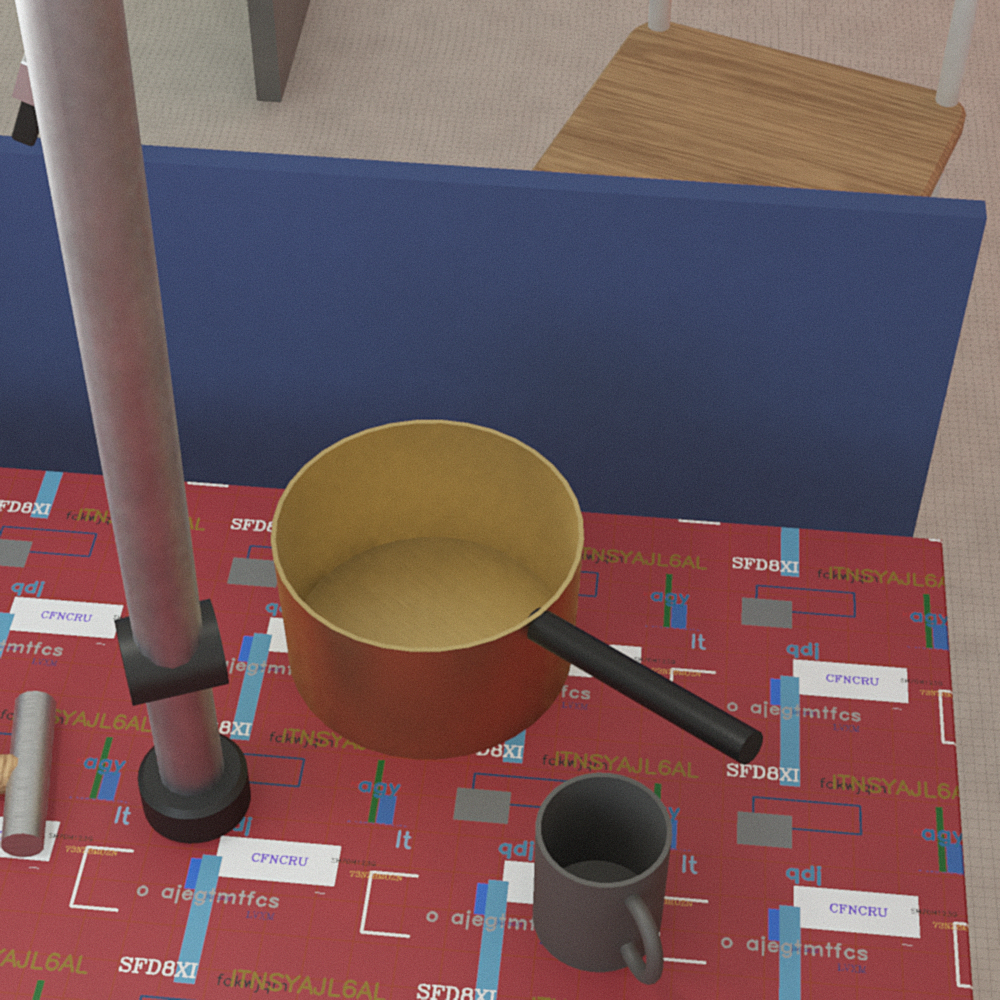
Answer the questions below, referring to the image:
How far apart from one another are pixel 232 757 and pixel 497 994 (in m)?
0.224

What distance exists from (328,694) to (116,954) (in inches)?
8.22

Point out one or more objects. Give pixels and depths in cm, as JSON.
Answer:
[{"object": "hammer", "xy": [27, 775], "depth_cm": 128.1}, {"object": "pot", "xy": [444, 578], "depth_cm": 142.4}]

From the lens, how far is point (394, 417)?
1635 millimetres

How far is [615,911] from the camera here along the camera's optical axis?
1.170m

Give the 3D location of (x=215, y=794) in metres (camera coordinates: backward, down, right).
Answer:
(-1.262, 0.182, -0.176)

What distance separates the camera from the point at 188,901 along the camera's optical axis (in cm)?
125.0

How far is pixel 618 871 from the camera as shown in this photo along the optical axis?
1.262 metres

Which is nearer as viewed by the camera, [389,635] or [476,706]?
[476,706]

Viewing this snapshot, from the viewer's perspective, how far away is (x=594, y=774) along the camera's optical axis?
120.3 cm

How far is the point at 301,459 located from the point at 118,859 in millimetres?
491

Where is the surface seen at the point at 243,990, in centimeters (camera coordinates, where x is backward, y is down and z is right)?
(-120.9, 29.0, -15.2)

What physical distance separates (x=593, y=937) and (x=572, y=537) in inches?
10.81

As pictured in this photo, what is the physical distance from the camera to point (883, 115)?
2.487m

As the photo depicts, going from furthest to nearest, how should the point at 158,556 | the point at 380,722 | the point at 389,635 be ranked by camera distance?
the point at 389,635, the point at 380,722, the point at 158,556

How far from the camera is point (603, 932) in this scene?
3.890 feet

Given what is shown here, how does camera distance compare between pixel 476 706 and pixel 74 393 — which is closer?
pixel 476 706

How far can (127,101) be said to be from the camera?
2.640 ft
